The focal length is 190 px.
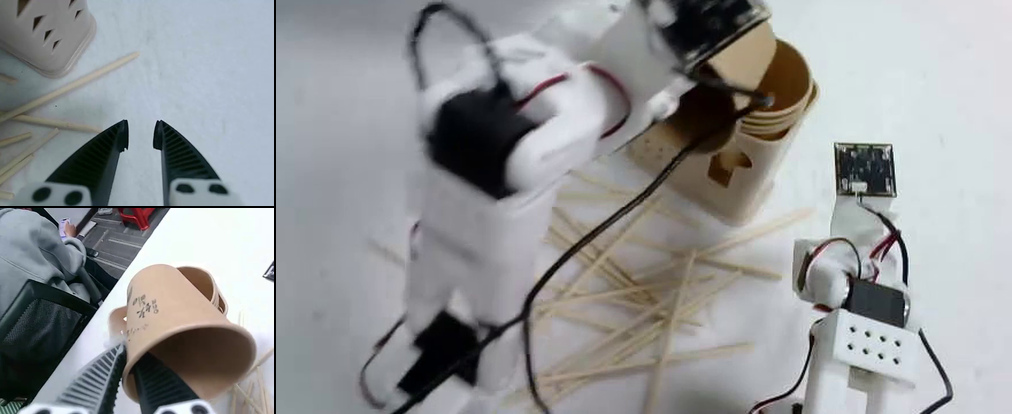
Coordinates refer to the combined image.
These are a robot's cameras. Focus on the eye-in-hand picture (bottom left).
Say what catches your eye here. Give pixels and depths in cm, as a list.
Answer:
- stacked cups [212, 287]: 21.2 cm

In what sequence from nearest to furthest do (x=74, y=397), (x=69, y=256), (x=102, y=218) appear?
(x=74, y=397)
(x=69, y=256)
(x=102, y=218)

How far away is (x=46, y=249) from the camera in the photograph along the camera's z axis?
2.363 ft

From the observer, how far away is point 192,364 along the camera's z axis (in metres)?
0.161

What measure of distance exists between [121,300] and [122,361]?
15.16 inches

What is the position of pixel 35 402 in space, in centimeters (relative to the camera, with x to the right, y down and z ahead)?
(-24.9, 22.1, 47.3)

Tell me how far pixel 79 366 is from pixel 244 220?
50.8 centimetres

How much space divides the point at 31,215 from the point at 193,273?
2.327 ft

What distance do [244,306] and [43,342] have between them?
62.5 cm

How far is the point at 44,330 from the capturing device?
26.11 inches

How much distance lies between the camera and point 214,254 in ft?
1.428

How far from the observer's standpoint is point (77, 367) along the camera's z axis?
46.4cm

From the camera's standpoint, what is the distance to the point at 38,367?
706mm

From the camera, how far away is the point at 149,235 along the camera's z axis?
1.632 meters

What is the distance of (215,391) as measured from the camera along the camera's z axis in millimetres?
140

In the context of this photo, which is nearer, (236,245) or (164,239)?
(236,245)

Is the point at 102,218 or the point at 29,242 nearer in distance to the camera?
the point at 29,242

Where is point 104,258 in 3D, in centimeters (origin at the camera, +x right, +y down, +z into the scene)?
(-29.6, -48.0, 177.3)
